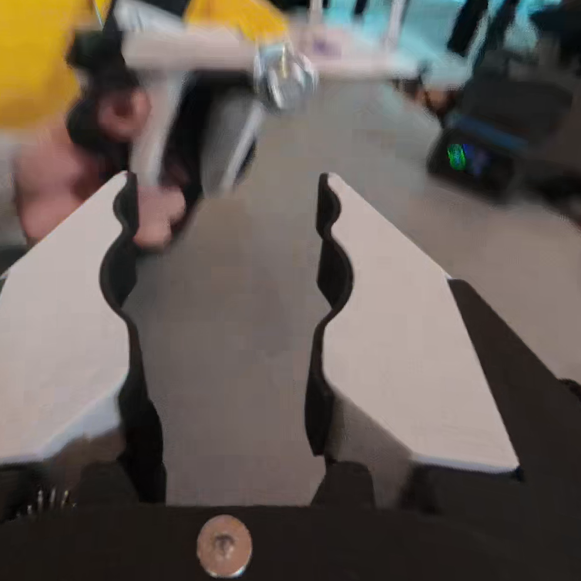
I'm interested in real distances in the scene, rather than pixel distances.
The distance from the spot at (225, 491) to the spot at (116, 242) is 14.4 cm.
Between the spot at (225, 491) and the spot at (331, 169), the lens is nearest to the spot at (225, 491).
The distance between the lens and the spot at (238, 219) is 33.6 cm.
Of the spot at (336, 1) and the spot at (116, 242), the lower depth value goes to the spot at (116, 242).
